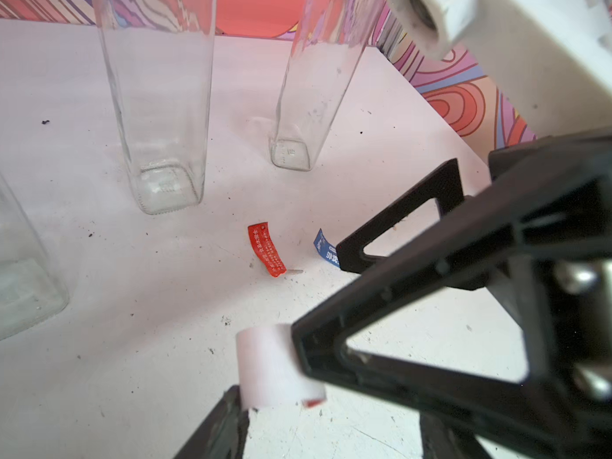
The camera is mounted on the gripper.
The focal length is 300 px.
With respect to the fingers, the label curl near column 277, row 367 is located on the left.
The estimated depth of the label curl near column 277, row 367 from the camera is 3 inches.
